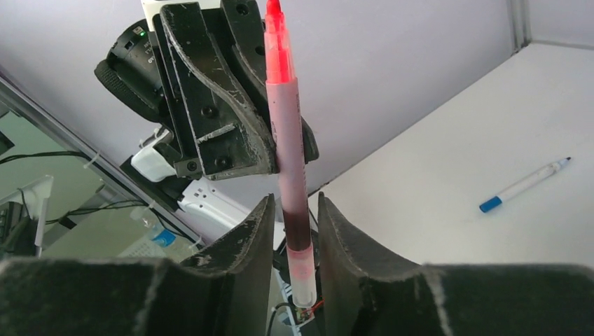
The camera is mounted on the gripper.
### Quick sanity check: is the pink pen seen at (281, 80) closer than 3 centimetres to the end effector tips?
no

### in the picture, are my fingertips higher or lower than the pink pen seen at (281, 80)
lower

